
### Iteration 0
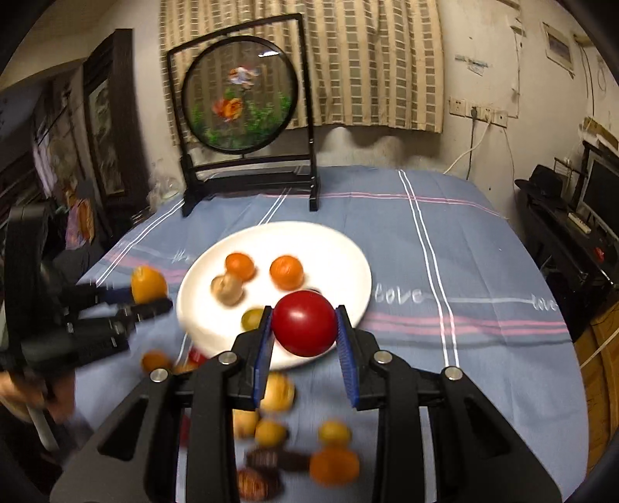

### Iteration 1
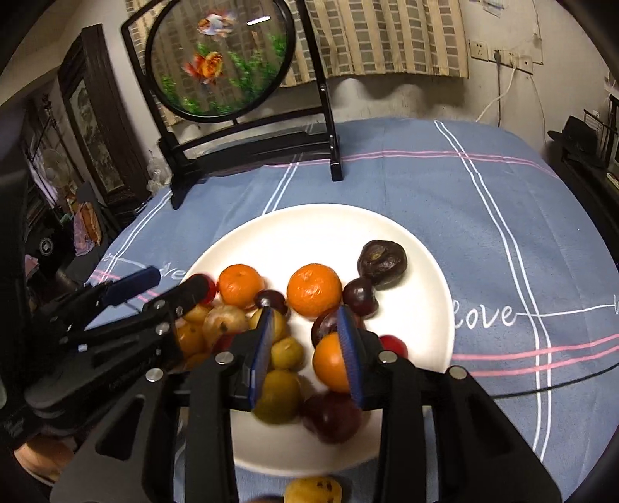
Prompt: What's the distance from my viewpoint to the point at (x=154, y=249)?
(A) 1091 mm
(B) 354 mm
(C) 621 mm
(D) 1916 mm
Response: (B) 354 mm

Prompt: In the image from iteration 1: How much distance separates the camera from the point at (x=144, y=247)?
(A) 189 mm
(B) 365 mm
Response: (B) 365 mm

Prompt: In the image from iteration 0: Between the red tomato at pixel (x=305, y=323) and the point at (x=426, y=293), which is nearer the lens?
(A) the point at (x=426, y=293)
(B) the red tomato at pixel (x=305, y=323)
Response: (B) the red tomato at pixel (x=305, y=323)

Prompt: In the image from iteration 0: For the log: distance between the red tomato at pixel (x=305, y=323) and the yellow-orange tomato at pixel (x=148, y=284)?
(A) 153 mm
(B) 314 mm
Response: (A) 153 mm

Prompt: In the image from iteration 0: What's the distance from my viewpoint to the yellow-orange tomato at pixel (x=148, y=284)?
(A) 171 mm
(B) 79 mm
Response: (A) 171 mm

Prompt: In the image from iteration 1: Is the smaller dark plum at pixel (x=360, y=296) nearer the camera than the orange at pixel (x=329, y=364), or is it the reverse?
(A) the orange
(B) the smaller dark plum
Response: (A) the orange

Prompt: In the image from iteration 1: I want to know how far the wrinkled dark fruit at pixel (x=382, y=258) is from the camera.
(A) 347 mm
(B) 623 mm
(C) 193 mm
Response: (C) 193 mm

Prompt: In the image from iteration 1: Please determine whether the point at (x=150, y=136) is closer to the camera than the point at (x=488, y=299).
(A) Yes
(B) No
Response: (B) No

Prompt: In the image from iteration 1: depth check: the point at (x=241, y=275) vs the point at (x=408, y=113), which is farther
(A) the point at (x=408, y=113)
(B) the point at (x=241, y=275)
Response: (A) the point at (x=408, y=113)

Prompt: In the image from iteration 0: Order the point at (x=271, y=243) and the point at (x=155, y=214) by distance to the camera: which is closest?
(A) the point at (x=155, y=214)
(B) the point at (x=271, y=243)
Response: (B) the point at (x=271, y=243)

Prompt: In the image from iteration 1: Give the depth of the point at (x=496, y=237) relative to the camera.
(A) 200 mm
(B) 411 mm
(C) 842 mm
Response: (A) 200 mm

